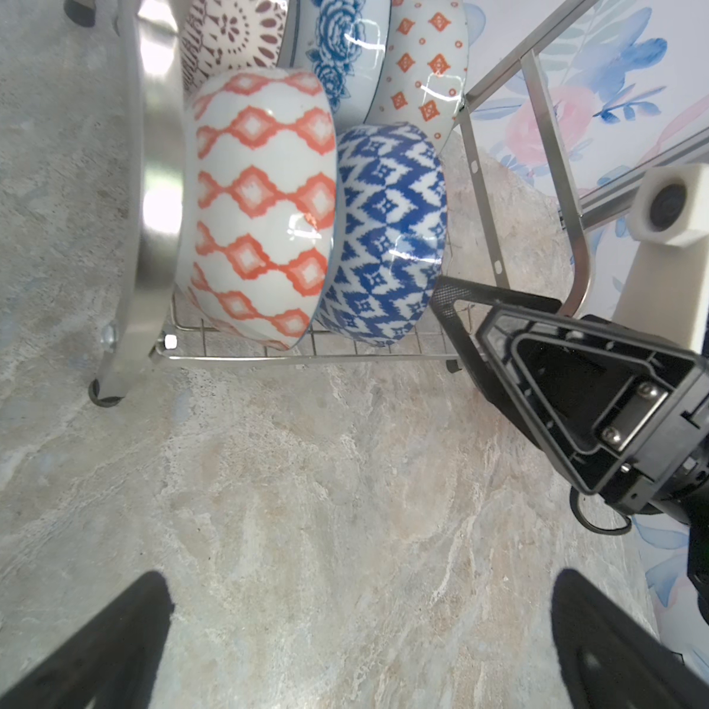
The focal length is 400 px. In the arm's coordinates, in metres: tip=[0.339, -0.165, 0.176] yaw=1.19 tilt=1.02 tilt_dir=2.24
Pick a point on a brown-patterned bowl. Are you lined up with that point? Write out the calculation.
Brown-patterned bowl: pixel (227, 31)
Where the gripper would land if it went straight down: (172, 552)
Error right in the image ~ -0.041 m, after correcting for the viewing angle (in raw pixels, the point is right of the landing spot)
Error up in the image ~ 0.205 m
Image right, in the arm's axes = (cos(yaw), sin(yaw)) = (cos(1.19), sin(1.19)) = (0.372, 0.928)
Image up, in the arm's axes = (-sin(yaw), cos(yaw)) = (-0.928, 0.372)
Move = error right * image right + error up * image up = -0.041 * (0.372, 0.928) + 0.205 * (-0.928, 0.372) = (-0.205, 0.038) m
Goal = tip + move = (0.339, -0.165) + (-0.205, 0.038) = (0.134, -0.127) m
Distance to move = sqrt((-0.205)**2 + 0.038**2) = 0.208 m
Lined up (within 0.02 m)? 0.208 >= 0.02, so no
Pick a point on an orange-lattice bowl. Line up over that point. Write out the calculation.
Orange-lattice bowl: pixel (256, 214)
Where the gripper would land if it went straight down: (172, 552)
Error right in the image ~ -0.026 m, after correcting for the viewing angle (in raw pixels, the point is right of the landing spot)
Error up in the image ~ 0.105 m
Image right, in the arm's axes = (cos(yaw), sin(yaw)) = (cos(1.19), sin(1.19)) = (0.372, 0.928)
Image up, in the arm's axes = (-sin(yaw), cos(yaw)) = (-0.928, 0.372)
Move = error right * image right + error up * image up = -0.026 * (0.372, 0.928) + 0.105 * (-0.928, 0.372) = (-0.107, 0.015) m
Goal = tip + move = (0.339, -0.165) + (-0.107, 0.015) = (0.232, -0.150) m
Distance to move = sqrt((-0.107)**2 + 0.015**2) = 0.108 m
Lined up before moving (within 0.02 m)? 0.108 >= 0.02, so no
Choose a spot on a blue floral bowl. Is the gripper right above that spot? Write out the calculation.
Blue floral bowl: pixel (336, 48)
Where the gripper would land if it went straight down: (172, 552)
Error right in the image ~ 0.009 m
Error up in the image ~ 0.228 m
Image right, in the arm's axes = (cos(yaw), sin(yaw)) = (cos(1.19), sin(1.19)) = (0.372, 0.928)
Image up, in the arm's axes = (-sin(yaw), cos(yaw)) = (-0.928, 0.372)
Move = error right * image right + error up * image up = 0.009 * (0.372, 0.928) + 0.228 * (-0.928, 0.372) = (-0.208, 0.093) m
Goal = tip + move = (0.339, -0.165) + (-0.208, 0.093) = (0.131, -0.072) m
Distance to move = sqrt((-0.208)**2 + 0.093**2) = 0.228 m
Lined up (within 0.02 m)? 0.228 >= 0.02, so no
